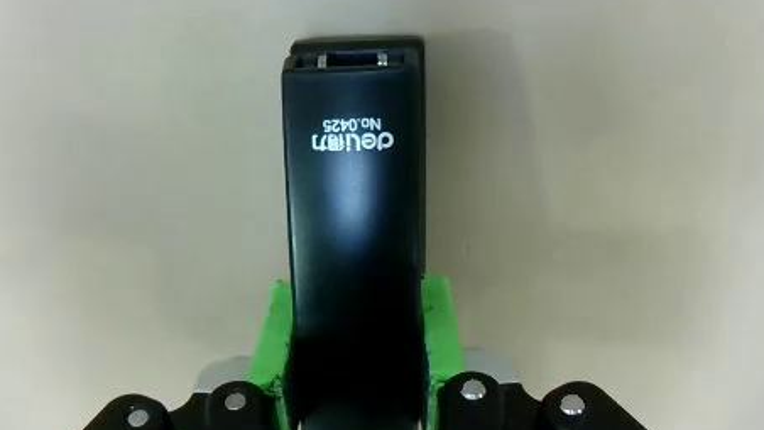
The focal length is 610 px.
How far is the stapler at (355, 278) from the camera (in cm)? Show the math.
Actual size ≈ 2.8 cm
Opposite edges: (289, 278), (423, 278)
Size in the image = 423 - 289 = 134 px
Distance from the camera = focal length · actual size / size in the image = 610 · 2.8 / 134 = 12.7 cm
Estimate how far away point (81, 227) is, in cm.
19.2
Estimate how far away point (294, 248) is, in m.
0.125
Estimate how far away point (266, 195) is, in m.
0.174
